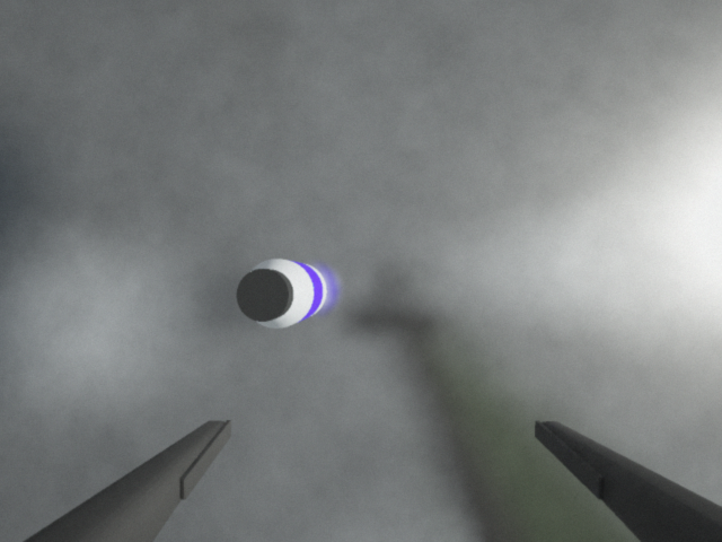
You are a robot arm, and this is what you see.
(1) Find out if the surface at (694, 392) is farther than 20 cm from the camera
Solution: yes
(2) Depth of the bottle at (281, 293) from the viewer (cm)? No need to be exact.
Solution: 23 cm
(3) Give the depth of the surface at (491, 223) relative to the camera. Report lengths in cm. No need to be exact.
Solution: 31 cm
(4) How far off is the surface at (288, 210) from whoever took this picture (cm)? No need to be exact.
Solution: 33 cm
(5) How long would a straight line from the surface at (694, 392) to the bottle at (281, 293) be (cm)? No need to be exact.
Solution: 31 cm
